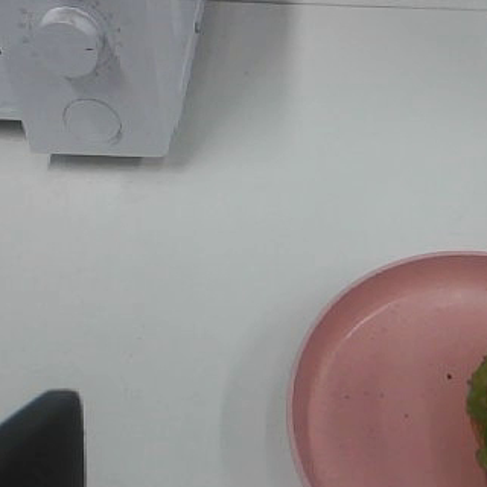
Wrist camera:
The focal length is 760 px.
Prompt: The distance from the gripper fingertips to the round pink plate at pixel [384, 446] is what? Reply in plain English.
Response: Distance from the fingertips to the round pink plate at pixel [384, 446]: 26.1 cm.

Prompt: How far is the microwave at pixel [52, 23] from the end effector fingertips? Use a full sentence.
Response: The Euclidean distance from the gripper fingertips to the microwave at pixel [52, 23] is 36.6 cm.

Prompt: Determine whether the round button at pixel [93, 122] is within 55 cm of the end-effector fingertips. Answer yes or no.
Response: Yes.

